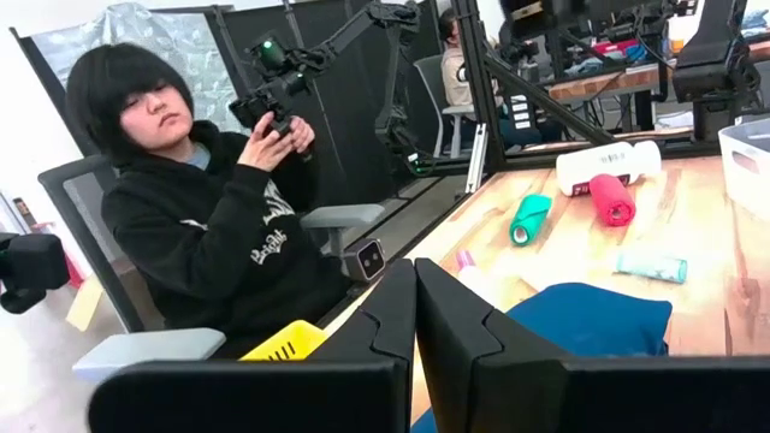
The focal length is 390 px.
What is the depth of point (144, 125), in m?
0.695
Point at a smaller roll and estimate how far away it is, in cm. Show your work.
Location: (614, 202)
Opposite edges: (596, 207), (627, 192)
Size in pixels = sqrt((627 - 596)^2 + (207 - 192)^2) = 34 px
Physical size: about 4.4 cm
Depth = focal length * physical size / size in pixels = 390 * 4.4 / 34 = 50.5 cm
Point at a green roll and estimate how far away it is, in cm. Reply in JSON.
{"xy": [535, 203], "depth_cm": 53.8}
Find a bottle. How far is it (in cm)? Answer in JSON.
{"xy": [621, 160], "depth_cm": 58.0}
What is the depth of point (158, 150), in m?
0.730
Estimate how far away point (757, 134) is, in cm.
47.8
